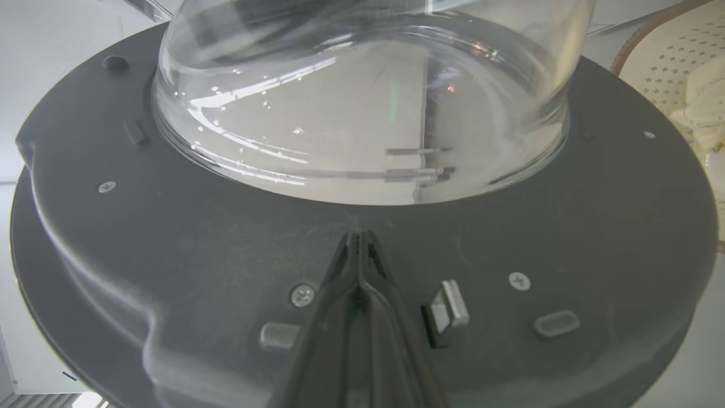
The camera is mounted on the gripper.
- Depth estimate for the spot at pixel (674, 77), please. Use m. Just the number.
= 0.397
